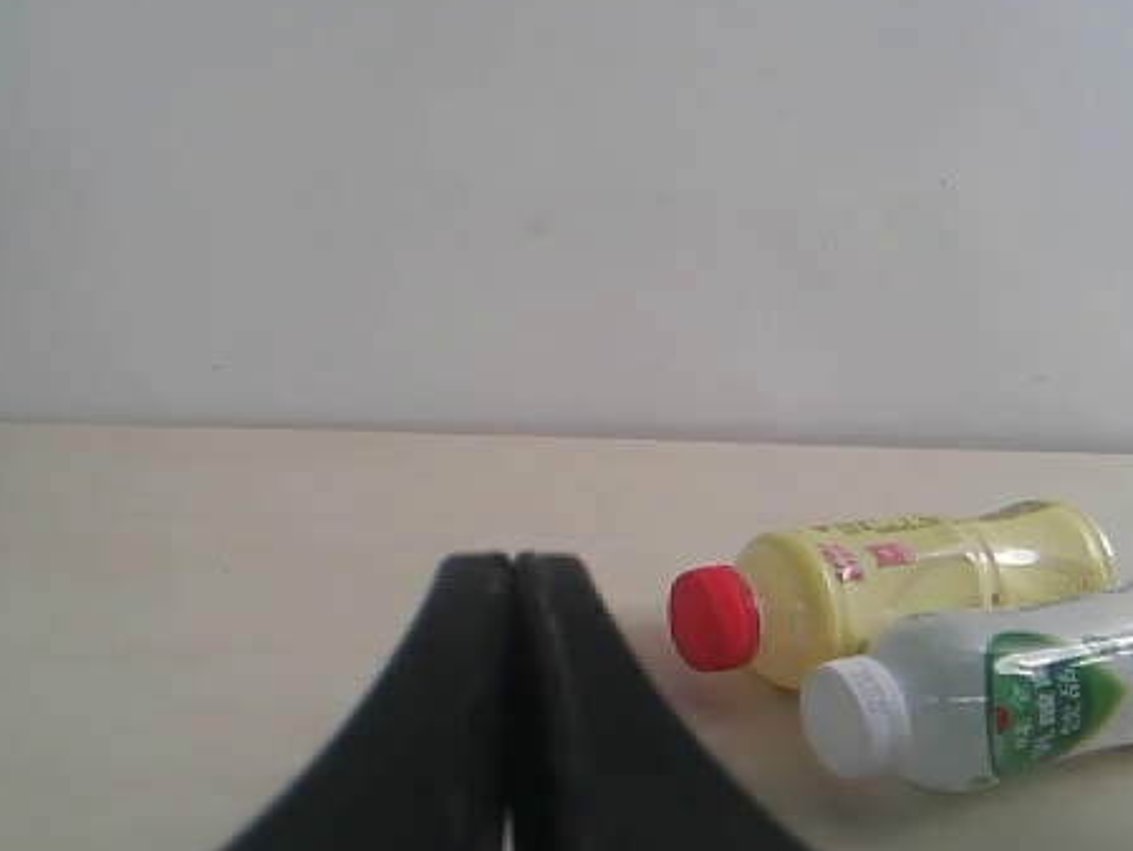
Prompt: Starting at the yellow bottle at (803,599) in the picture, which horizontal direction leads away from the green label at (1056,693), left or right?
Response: Left

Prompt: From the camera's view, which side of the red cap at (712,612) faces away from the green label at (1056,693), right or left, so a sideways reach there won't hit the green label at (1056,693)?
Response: Left

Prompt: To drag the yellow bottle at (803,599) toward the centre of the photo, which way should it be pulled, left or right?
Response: Left

